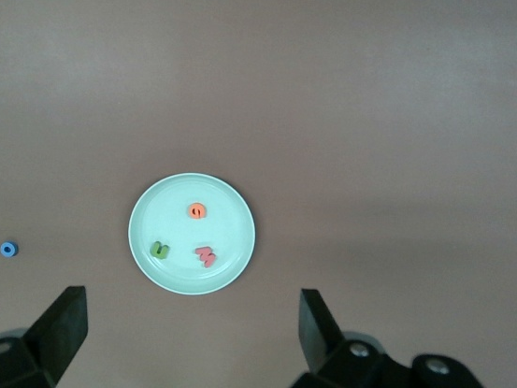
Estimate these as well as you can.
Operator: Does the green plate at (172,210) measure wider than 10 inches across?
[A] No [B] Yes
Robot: A
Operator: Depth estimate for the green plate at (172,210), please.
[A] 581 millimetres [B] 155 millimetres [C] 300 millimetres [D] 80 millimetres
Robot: A
